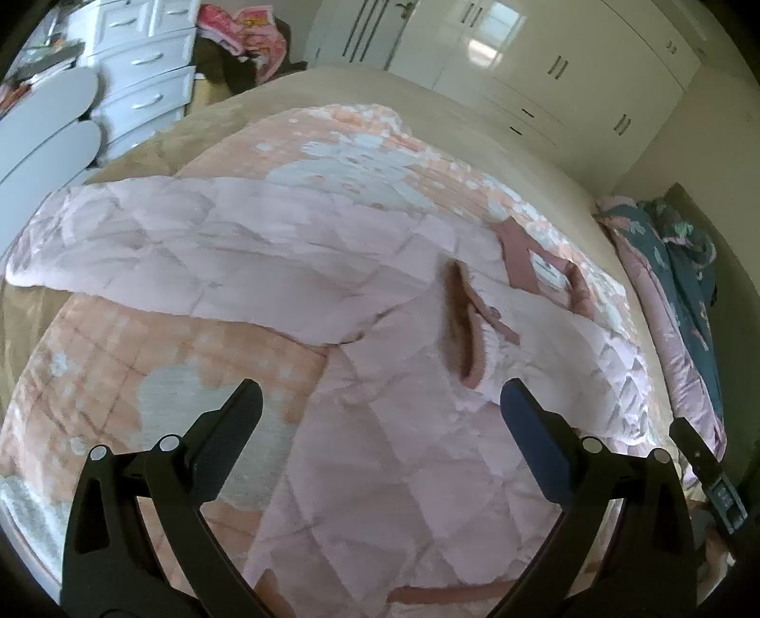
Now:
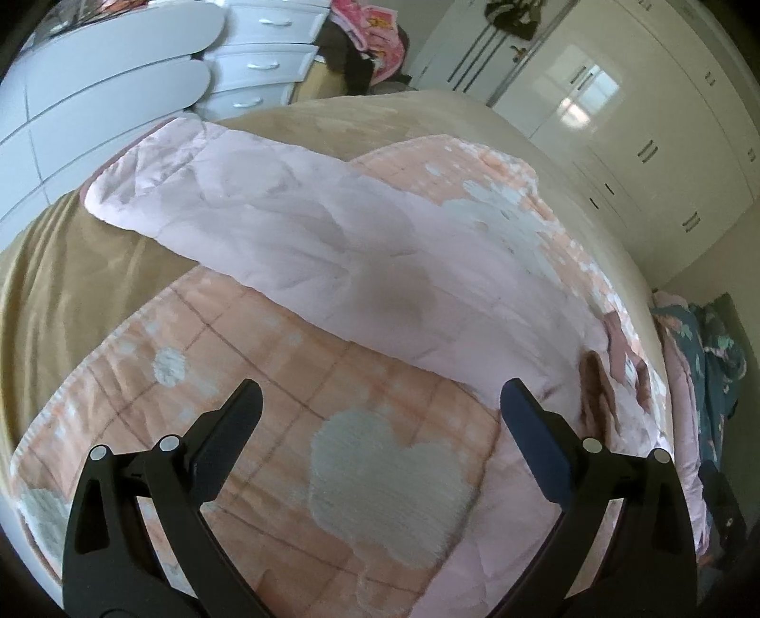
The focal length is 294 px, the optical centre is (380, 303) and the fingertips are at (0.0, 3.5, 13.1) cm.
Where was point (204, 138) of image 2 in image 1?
[68, 201]
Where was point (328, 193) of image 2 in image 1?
[141, 207]
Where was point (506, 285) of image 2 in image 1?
[313, 223]
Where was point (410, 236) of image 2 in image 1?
[205, 214]
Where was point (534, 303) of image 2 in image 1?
[356, 231]
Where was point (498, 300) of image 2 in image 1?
[299, 240]
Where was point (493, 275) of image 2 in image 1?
[294, 219]
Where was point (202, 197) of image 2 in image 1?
[63, 246]
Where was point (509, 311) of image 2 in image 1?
[313, 247]
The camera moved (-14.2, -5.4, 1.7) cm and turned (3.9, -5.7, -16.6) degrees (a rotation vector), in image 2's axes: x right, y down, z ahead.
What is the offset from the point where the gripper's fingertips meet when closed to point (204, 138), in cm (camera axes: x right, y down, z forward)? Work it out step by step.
Match in image 1: (68, 201)
Lens distortion: too large to triangulate
Depth ~ 20.8 cm
Right of the camera ~ -16.7 cm
Down from the camera ~ -15.6 cm
From the fingertips = (right, down, depth) - fingertips = (-16.7, -15.6, 20.8) - (0.0, 3.5, 13.1) = (-16.7, -19.1, 7.7) cm
Would the fingertips close on that exact spot? no
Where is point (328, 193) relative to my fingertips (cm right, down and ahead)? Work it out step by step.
Match in image 1: (141, 207)
Lens distortion: too large to triangulate
Depth ~ 22.3 cm
Right of the camera ~ -4.1 cm
Down from the camera ~ -8.9 cm
From the fingertips = (right, down, depth) - fingertips = (-4.1, -8.9, 22.3) - (0.0, 3.5, 13.1) = (-4.1, -12.4, 9.2) cm
Would the fingertips close on that exact spot? no
